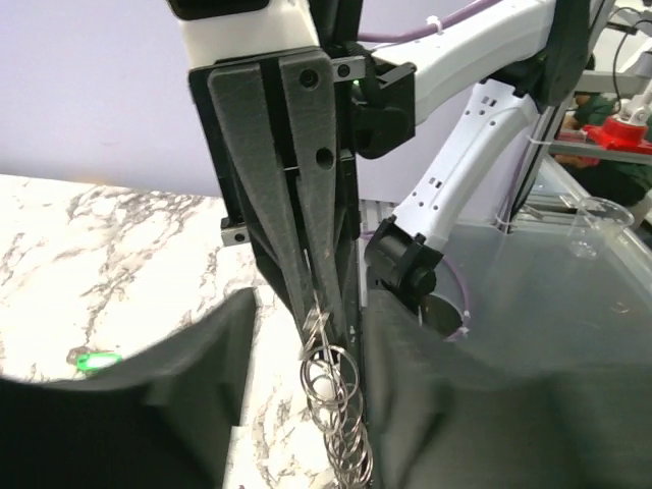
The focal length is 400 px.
[request] What is the depth value of point 198,315?
[reply] approx. 540 mm
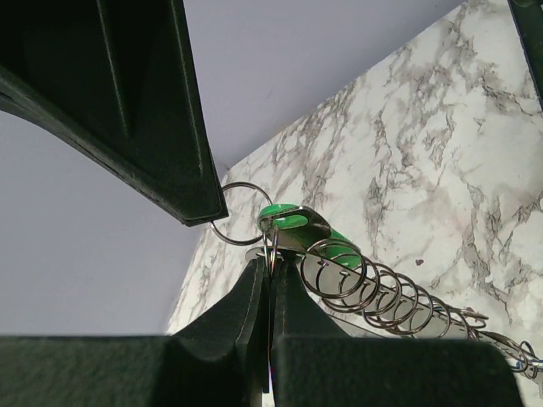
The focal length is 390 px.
[request] What is the depth value of point 356,189?
[reply] approx. 546 mm
